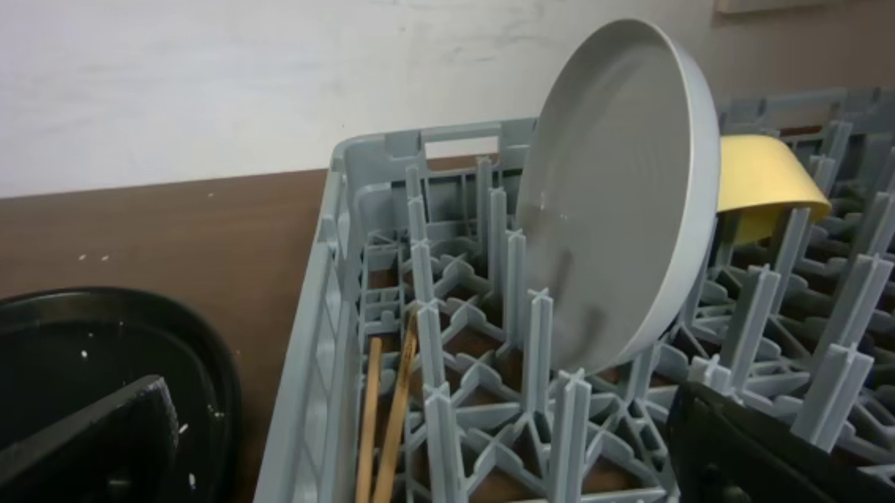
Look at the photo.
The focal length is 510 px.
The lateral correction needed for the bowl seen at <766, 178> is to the right.
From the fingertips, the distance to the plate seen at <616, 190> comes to 22 centimeters.
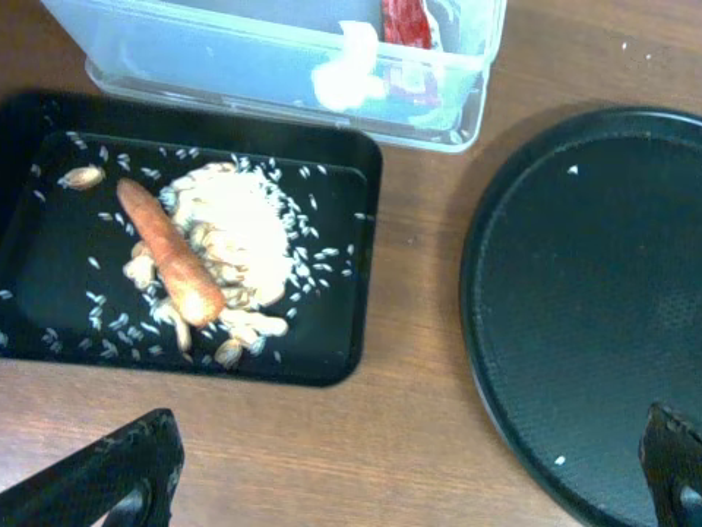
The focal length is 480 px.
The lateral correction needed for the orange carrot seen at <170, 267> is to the left.
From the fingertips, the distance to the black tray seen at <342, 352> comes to 25 centimeters.
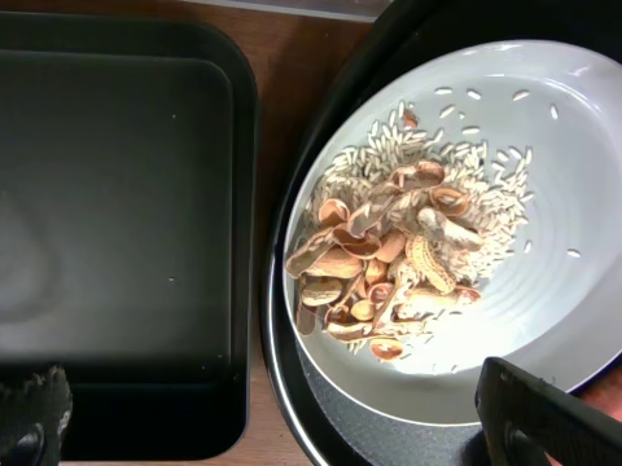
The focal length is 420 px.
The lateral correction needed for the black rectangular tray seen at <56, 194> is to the left.
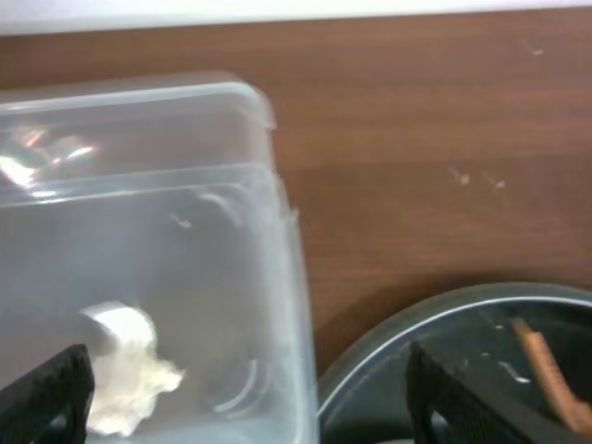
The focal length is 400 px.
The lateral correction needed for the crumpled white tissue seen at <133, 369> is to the left.
